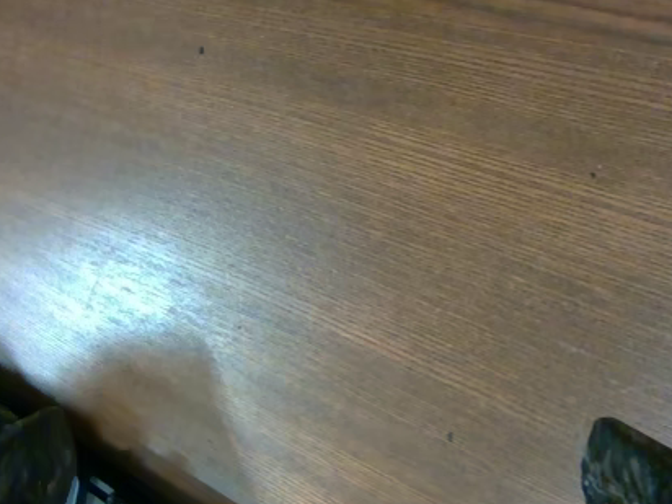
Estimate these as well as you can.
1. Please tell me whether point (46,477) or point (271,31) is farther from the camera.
Point (271,31).
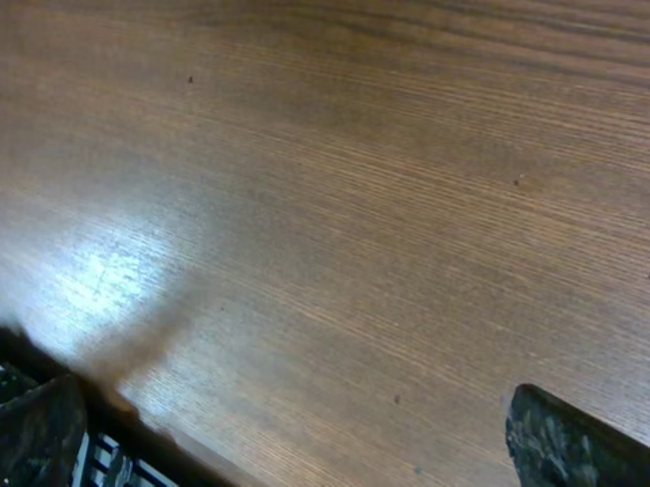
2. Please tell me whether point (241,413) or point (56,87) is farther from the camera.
Point (56,87).
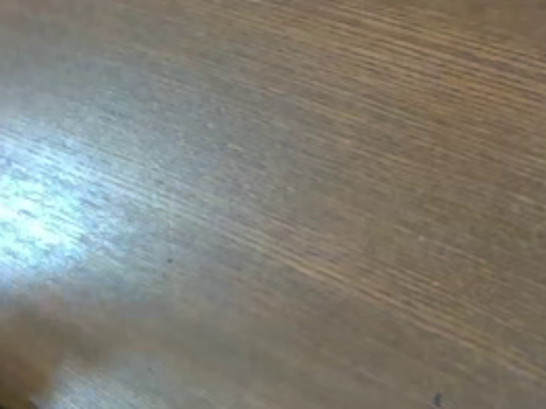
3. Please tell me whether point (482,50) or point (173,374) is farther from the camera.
Point (173,374).
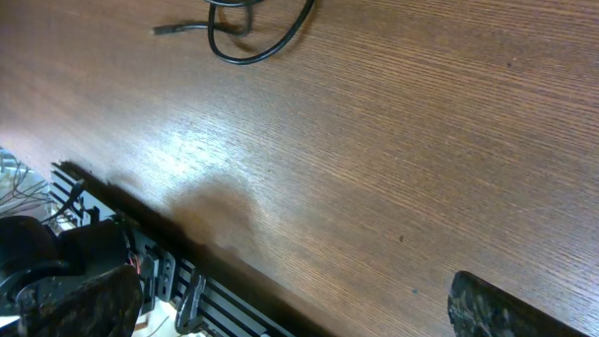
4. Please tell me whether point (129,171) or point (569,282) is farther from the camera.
Point (129,171).
